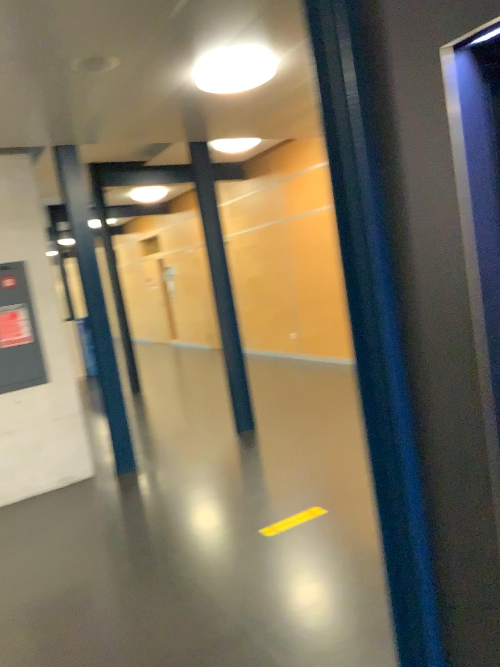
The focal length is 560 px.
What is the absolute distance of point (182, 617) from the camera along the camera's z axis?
2430 millimetres

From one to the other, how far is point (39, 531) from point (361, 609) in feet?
7.32

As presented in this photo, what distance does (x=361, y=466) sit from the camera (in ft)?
12.5

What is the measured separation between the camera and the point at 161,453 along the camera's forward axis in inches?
187

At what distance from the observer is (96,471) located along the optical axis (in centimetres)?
449

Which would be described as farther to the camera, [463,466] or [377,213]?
[377,213]

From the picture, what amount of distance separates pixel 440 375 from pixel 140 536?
2.40 metres

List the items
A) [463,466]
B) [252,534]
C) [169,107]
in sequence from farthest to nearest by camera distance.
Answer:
[169,107], [252,534], [463,466]

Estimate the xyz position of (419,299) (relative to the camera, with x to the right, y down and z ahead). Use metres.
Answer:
(0.45, -0.07, 1.46)

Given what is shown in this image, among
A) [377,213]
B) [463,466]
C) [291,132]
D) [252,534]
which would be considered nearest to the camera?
[463,466]

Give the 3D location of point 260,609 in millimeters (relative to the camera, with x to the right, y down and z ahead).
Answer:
(50, 1218, 2395)

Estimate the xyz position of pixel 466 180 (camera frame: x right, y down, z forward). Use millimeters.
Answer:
(490, -330, 1257)

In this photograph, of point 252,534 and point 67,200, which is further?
point 67,200

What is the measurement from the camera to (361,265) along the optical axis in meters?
1.60

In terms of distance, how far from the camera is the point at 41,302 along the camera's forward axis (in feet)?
14.1

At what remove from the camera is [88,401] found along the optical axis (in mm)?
4539

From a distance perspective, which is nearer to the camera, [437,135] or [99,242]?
[437,135]

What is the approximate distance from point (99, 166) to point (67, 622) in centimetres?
335

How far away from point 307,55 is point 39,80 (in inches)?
55.5

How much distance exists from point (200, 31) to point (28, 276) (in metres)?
2.44

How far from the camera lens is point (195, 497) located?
12.1 ft

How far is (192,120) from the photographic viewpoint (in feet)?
12.9

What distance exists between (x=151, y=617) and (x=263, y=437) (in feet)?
7.93
